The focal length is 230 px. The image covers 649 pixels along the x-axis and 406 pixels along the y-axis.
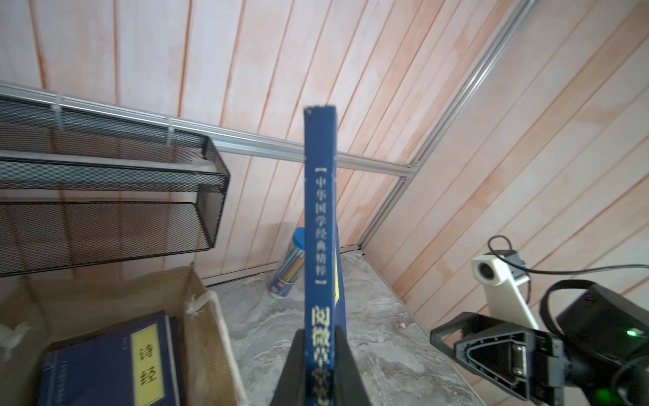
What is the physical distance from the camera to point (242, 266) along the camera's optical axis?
67.3 cm

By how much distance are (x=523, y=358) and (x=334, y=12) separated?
1.753 feet

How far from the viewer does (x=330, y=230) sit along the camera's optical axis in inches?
2.66

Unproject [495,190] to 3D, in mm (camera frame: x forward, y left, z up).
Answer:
(694, -541, 49)

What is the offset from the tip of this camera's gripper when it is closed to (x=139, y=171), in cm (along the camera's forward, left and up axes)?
(15.3, 19.7, 8.7)

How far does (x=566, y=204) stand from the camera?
592 mm

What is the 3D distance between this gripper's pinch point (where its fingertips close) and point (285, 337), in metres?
0.532

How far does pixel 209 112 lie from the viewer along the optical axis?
1.270 ft

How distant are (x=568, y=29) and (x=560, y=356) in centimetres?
77.3

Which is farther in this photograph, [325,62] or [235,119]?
[325,62]

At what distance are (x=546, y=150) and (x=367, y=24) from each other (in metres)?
0.576

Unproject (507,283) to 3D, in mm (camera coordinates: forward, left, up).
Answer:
(255, -213, -80)

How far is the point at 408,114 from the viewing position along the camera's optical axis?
69.2cm

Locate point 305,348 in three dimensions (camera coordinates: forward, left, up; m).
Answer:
(0.070, 0.004, -0.041)

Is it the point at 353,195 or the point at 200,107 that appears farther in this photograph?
the point at 353,195

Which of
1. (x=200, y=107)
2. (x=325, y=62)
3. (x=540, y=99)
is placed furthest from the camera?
(x=540, y=99)

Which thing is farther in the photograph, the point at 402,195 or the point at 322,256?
the point at 402,195

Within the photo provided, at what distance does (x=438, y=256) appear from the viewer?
81.5 centimetres

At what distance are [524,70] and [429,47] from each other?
301 millimetres

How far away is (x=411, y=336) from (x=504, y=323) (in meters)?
0.557

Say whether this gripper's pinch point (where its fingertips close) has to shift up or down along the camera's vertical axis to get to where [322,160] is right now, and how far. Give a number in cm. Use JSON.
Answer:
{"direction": "up", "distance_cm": 6.3}

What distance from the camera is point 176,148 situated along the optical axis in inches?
14.15

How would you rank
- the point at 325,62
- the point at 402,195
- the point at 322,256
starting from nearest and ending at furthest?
the point at 322,256 → the point at 325,62 → the point at 402,195

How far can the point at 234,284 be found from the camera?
0.608m

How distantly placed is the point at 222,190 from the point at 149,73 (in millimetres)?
188

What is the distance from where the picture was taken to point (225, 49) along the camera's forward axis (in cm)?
35.1

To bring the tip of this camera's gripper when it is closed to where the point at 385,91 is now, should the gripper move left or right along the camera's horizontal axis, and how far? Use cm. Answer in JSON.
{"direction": "right", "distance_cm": 17.2}
